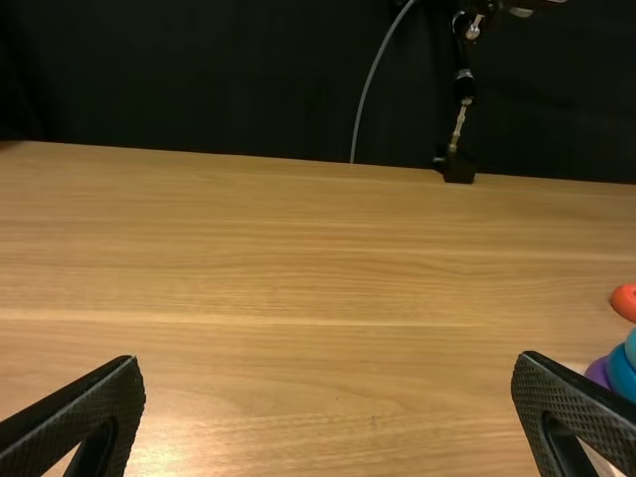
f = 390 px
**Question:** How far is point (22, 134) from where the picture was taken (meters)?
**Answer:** Approx. 0.618 meters.

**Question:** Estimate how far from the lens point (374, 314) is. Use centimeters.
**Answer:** Approx. 32.7 centimeters.

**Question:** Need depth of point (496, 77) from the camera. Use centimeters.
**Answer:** Approx. 68.4 centimeters.

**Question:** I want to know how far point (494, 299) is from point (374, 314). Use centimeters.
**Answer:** Approx. 12.2 centimeters.

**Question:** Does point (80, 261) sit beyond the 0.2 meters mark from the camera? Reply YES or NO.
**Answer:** YES.

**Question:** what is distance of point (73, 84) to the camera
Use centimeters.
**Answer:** Approx. 60.8 centimeters.

